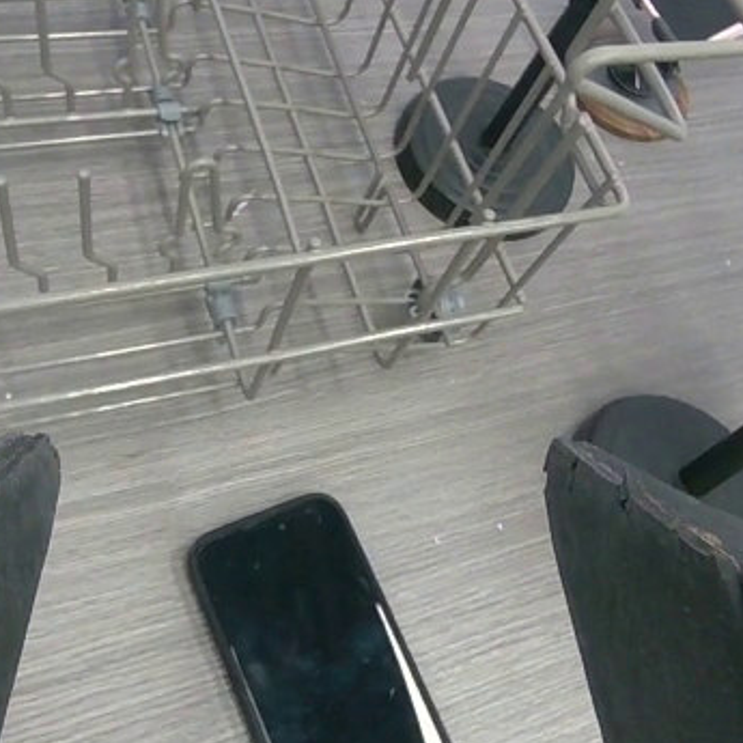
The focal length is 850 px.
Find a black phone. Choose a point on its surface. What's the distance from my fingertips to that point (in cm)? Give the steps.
Where the fingertips would meet: at (299, 450), depth ≈ 14.9 cm
Black phone: at (326, 679), depth ≈ 35.2 cm
Ahead = object depth - fingertip depth = 35.2 - 14.9 = 20.3 cm
Right of the fingertips ≈ 0.7 cm
Down from the fingertips ≈ 12.1 cm
Distance = √(ahead² + right² + down²) = √(20.3² + 0.7² + 12.1²) = 23.6 cm
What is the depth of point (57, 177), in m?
0.433
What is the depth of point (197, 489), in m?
0.383
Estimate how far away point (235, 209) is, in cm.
44.6
